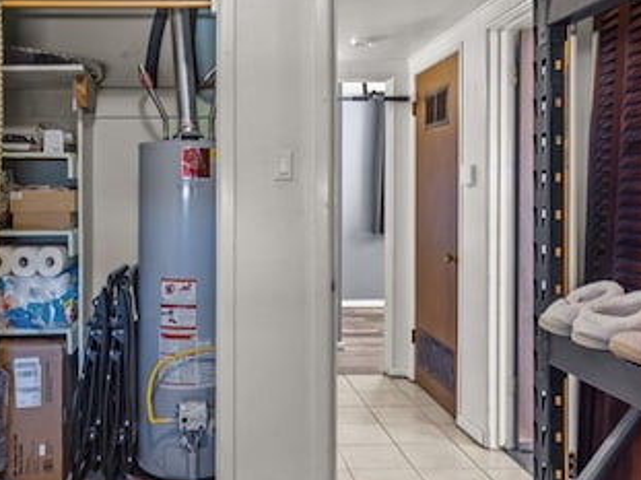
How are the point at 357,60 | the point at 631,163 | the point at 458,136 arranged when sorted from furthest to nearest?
the point at 357,60
the point at 458,136
the point at 631,163

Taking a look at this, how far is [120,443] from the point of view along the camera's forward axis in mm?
2498

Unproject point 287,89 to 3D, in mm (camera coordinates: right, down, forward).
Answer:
(-129, -539, 2083)

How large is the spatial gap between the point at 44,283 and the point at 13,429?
2.10 ft

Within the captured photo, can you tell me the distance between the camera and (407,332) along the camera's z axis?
14.1 feet

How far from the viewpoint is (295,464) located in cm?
215

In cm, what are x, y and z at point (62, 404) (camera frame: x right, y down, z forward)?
(-113, 72, 244)

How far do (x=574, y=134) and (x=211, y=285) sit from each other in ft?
4.80

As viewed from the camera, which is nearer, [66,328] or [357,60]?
[66,328]

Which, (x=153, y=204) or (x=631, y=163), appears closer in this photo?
(x=631, y=163)

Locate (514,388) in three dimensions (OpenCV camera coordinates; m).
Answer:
(0.92, 0.72, 3.12)

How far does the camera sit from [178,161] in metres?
2.45

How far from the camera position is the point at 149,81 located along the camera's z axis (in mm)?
2726

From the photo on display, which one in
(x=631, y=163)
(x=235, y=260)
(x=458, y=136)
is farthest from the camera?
(x=458, y=136)

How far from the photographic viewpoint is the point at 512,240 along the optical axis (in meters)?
3.01

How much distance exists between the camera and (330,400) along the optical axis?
85.4 inches

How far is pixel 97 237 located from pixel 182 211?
0.85 m

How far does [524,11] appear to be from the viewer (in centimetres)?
274

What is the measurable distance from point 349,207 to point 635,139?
497 cm

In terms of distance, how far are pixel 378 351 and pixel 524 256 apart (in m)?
2.32

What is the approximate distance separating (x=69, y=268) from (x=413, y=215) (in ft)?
8.02

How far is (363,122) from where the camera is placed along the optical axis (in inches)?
251
